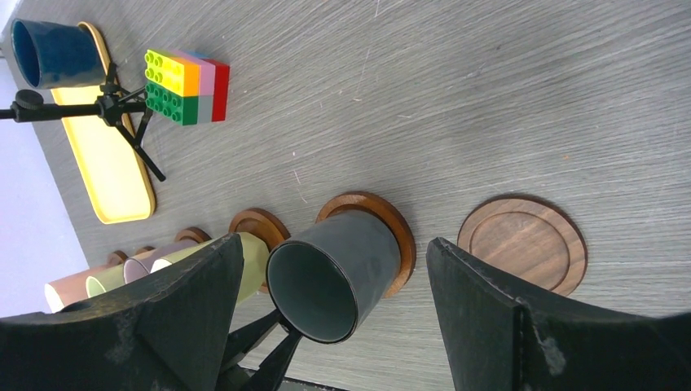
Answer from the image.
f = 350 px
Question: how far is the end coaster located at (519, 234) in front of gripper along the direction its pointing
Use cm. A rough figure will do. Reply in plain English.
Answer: The approach-axis offset between the TCP and the end coaster located at (519, 234) is 7 cm.

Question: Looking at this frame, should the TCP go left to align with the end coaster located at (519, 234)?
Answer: no

